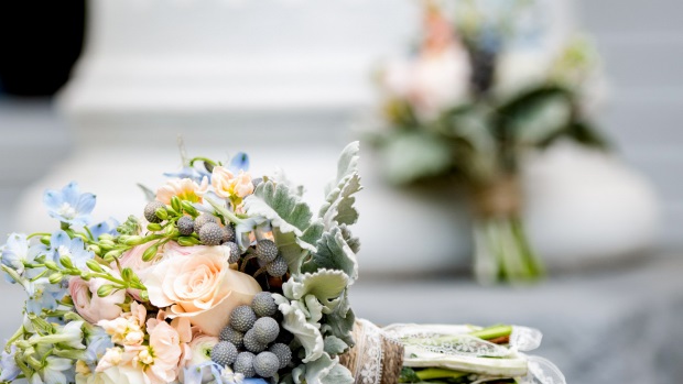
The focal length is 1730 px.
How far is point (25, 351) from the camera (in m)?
0.885
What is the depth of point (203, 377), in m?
0.882
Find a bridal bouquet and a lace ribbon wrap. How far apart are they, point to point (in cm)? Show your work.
Bridal bouquet: pixel (223, 337), depth ≈ 89.5 cm
Lace ribbon wrap: pixel (446, 352), depth ≈ 98.8 cm
Gap across the image ≈ 12.4 cm
Depth gap = 98.8 - 89.5 = 9.3 cm
Straight-line distance = √(gap across the image² + depth gap²) = √(12.4² + 9.3²) = 15.5 cm
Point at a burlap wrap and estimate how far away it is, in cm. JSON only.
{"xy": [372, 365], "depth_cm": 95.7}
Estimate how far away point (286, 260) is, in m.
0.901
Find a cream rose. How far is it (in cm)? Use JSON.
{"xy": [199, 286], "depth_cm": 88.4}
